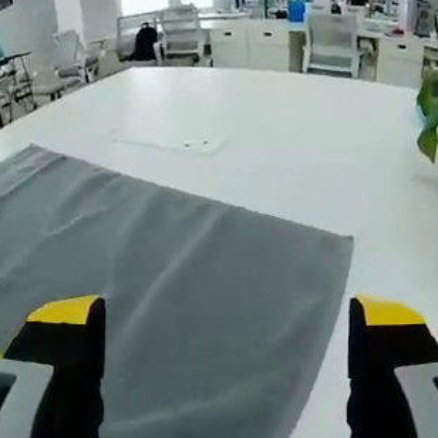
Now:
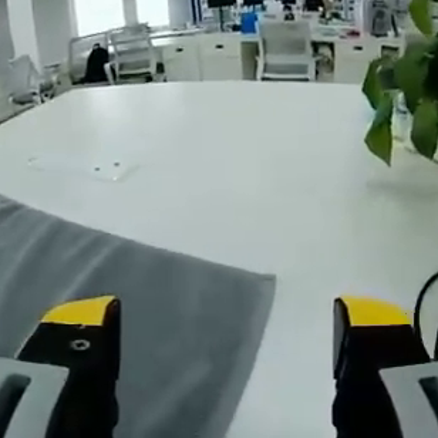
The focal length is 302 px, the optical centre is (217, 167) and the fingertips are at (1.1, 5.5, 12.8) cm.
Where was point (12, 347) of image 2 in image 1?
[135, 297]
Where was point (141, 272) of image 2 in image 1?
[249, 230]
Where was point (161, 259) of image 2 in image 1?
[263, 221]
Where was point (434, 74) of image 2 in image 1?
out of view
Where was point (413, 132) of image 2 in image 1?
out of view
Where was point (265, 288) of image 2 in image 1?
[346, 245]
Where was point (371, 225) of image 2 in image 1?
[418, 208]
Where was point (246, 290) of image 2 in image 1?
[331, 247]
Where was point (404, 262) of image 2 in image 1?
out of view
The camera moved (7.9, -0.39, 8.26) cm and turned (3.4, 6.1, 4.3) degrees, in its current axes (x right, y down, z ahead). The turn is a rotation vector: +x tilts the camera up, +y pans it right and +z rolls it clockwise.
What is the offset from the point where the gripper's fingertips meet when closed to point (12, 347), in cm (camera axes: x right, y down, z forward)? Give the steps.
In image 1: (135, 297)
Lens distortion: too large to triangulate
Estimated depth ≈ 18.1 cm
Right of the camera ≈ -17.9 cm
Down from the camera ≈ 15.7 cm
From the fingertips = (right, down, depth) - fingertips = (-17.9, 15.7, 18.1) - (1.1, 5.5, 12.8) = (-19.0, 10.2, 5.3) cm
Between the fingers? no
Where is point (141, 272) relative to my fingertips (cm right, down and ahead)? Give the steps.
In image 1: (249, 230)
Lens distortion: too large to triangulate
Estimated depth ≈ 26.6 cm
Right of the camera ≈ -7.2 cm
Down from the camera ≈ 9.9 cm
From the fingertips = (right, down, depth) - fingertips = (-7.2, 9.9, 26.6) - (1.1, 5.5, 12.8) = (-8.3, 4.4, 13.8) cm
Between the fingers? no
